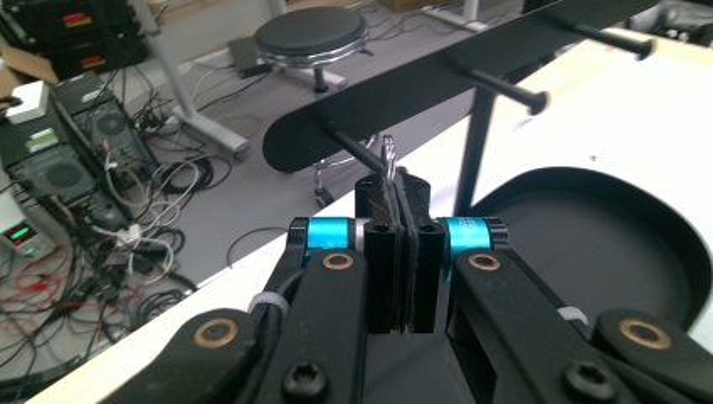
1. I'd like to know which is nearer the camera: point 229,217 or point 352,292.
point 352,292
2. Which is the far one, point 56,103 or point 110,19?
point 110,19
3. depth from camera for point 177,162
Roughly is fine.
1.4 m
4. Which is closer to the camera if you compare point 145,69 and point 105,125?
point 105,125
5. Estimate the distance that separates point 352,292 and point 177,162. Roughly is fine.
1.6 m
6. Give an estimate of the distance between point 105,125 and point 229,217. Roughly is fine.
0.5 m
